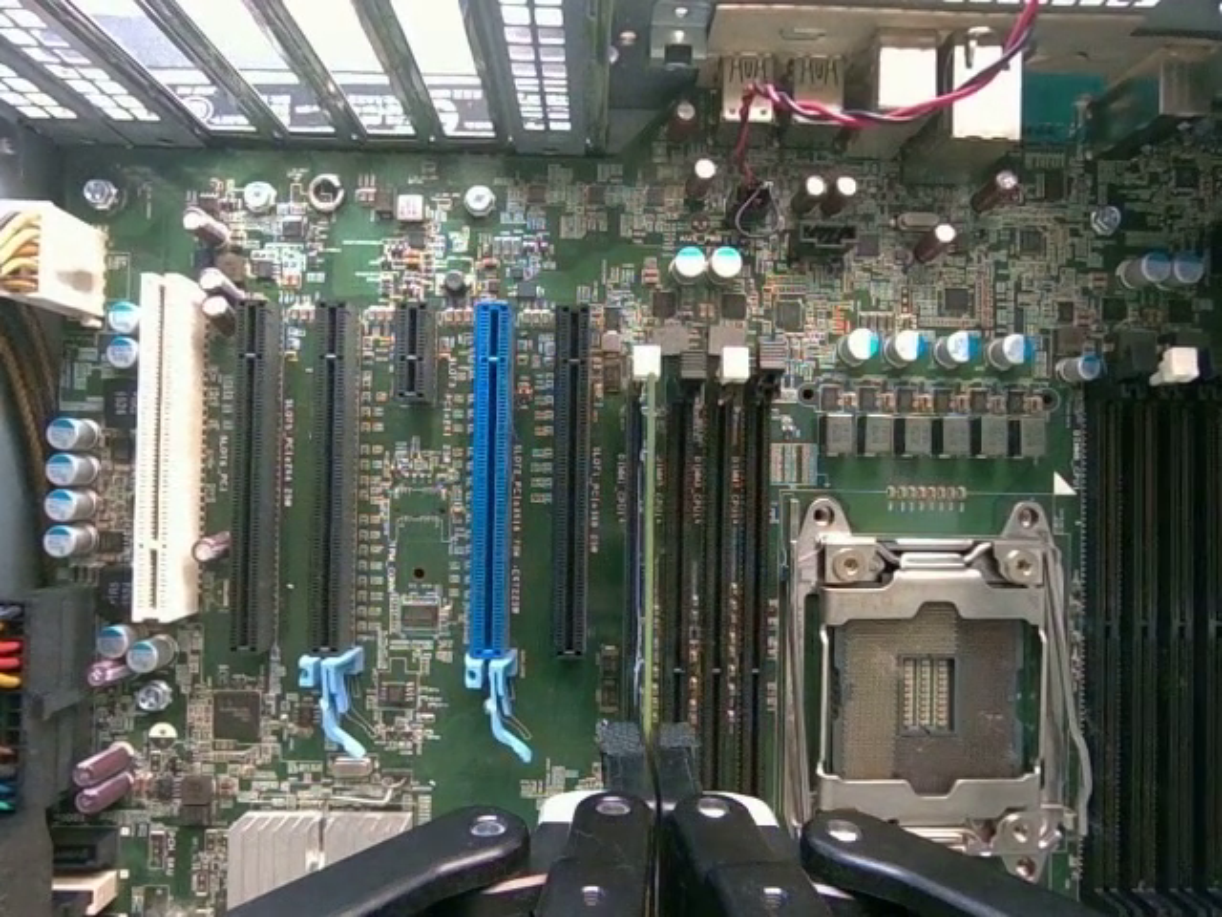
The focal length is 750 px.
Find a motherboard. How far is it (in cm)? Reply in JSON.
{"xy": [485, 459], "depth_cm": 19.3}
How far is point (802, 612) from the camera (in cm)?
19.9
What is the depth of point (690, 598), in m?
0.199
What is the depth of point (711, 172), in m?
0.192
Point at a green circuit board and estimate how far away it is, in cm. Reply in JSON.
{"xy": [579, 234], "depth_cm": 20.3}
